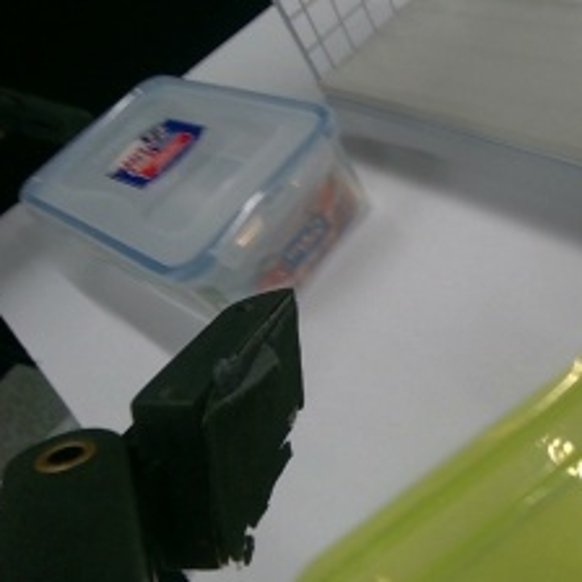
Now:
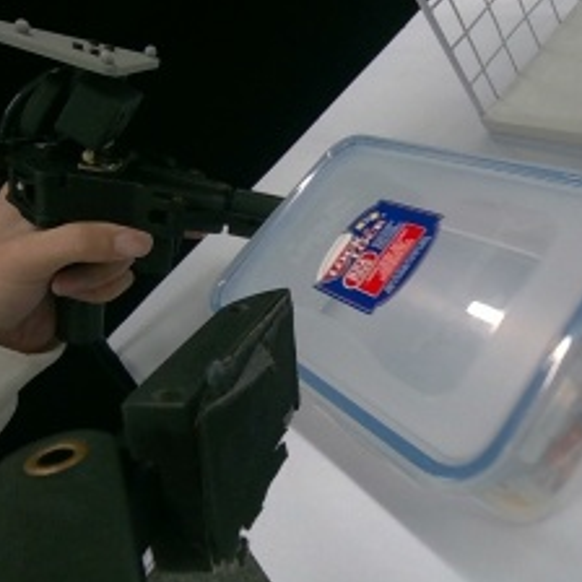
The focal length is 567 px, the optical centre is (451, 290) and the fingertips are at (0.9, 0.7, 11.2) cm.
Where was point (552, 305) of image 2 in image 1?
[257, 175]
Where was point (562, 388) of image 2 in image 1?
[255, 224]
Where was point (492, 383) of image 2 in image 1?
[208, 221]
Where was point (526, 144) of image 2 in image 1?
[350, 107]
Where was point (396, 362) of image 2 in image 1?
[150, 217]
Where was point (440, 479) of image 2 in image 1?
[166, 276]
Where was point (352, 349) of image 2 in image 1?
[125, 211]
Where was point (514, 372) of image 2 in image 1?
[223, 213]
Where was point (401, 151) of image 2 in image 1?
[193, 88]
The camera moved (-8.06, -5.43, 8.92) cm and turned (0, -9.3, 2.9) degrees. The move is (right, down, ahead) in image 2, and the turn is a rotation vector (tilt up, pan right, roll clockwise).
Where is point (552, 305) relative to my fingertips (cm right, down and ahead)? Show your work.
In image 1: (257, 175)
Lens distortion: small
Corrected for the turn = (257, 175) rotated by (0, 9.3, -2.9) degrees = (350, 187)
Shift in x = 350 - 552 = -202 px
Pixels from centre = 350 - 451 = -101 px
Depth = (focal length * move right - pixels from centre * move ahead) / shift = (567 * (-8.06) - (-101) * 8.92) / (-202) = (-4570.02 - (-900.92)) / (-202) = -3669.1 / (-202) = 18.2 cm
Right of the camera = (x - centre x) * depth / focal length = (552 - 451) * 18.2 / 567 = 3.2 cm
Down from the camera = (y - centre y) * depth / focal length = (305 - 290) * 18.2 / 567 = 0.5 cm
Offset = (right, down, depth) - fingertips = (3.2, 0.5, 18.2) - (0.9, 0.7, 11.2) = (2.3, -0.2, 7.0) cm
Between the fingers? no
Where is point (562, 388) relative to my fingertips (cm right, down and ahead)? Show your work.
In image 1: (255, 224)
Lens distortion: small
Corrected for the turn = (255, 224) rotated by (0, 9.3, -2.9) degrees = (350, 234)
Shift in x = 350 - 562 = -212 px
Pixels from centre = 350 - 451 = -101 px
Depth = (focal length * move right - pixels from centre * move ahead) / shift = (567 * (-8.06) - (-101) * 8.92) / (-212) = (-4570.02 - (-900.92)) / (-212) = -3669.1 / (-212) = 17.3 cm
Right of the camera = (x - centre x) * depth / focal length = (562 - 451) * 17.3 / 567 = 3.4 cm
Down from the camera = (y - centre y) * depth / focal length = (388 - 290) * 17.3 / 567 = 3.0 cm
Offset = (right, down, depth) - fingertips = (3.4, 3.0, 17.3) - (0.9, 0.7, 11.2) = (2.5, 2.3, 6.1) cm
Between the fingers? no
